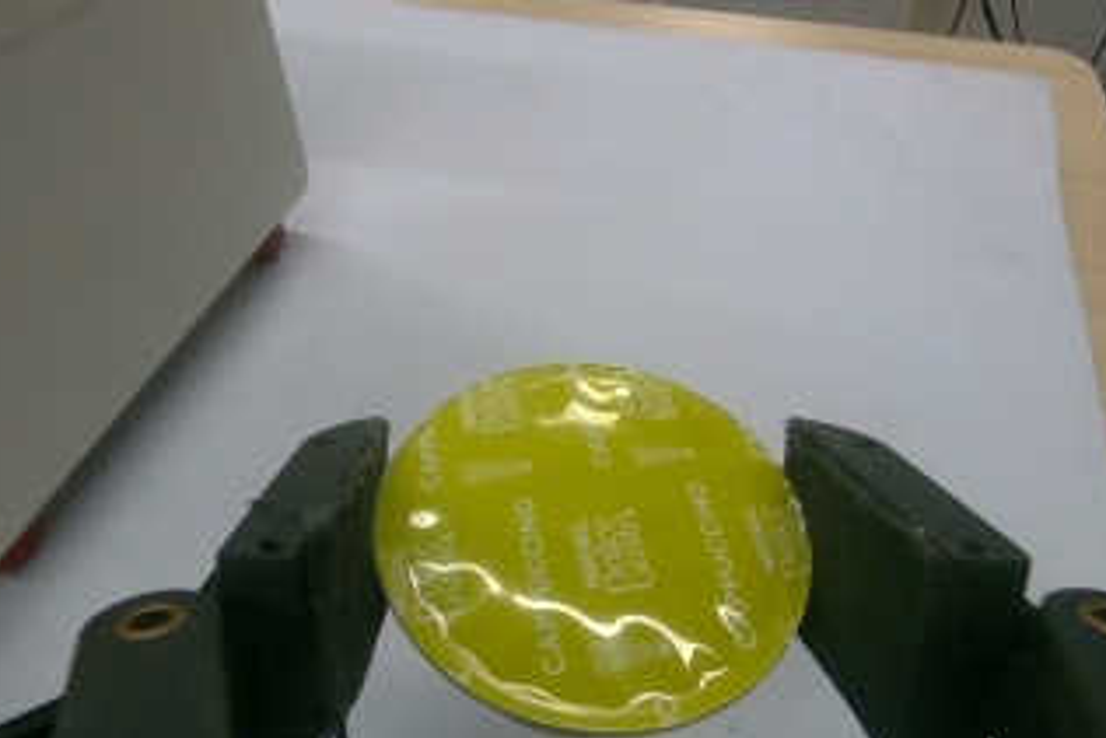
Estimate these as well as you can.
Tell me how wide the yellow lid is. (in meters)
0.051 m.
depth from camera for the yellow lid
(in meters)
0.088 m.
